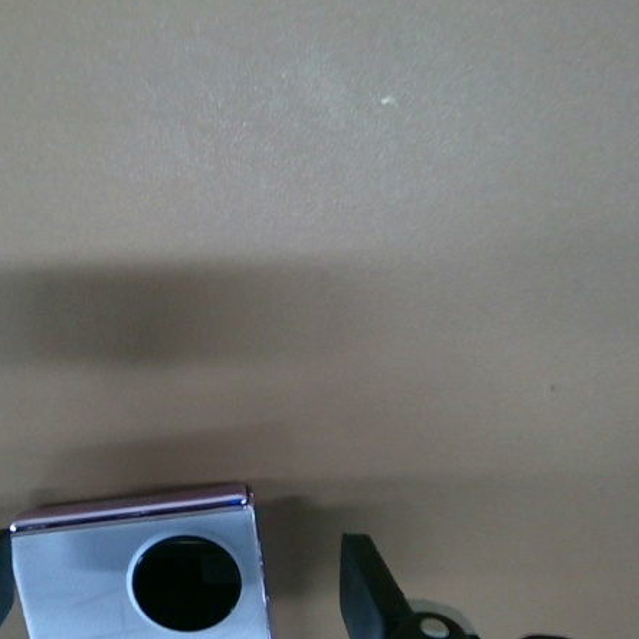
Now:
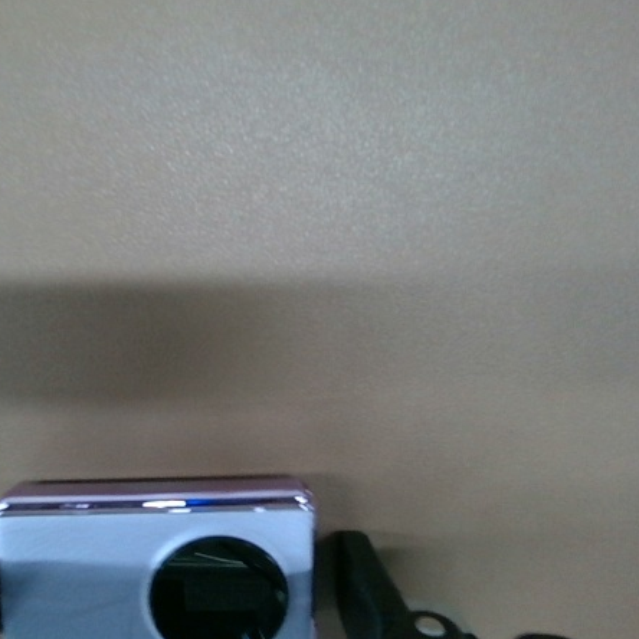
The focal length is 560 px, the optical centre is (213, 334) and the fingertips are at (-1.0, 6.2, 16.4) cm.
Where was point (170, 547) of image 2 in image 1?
[144, 548]
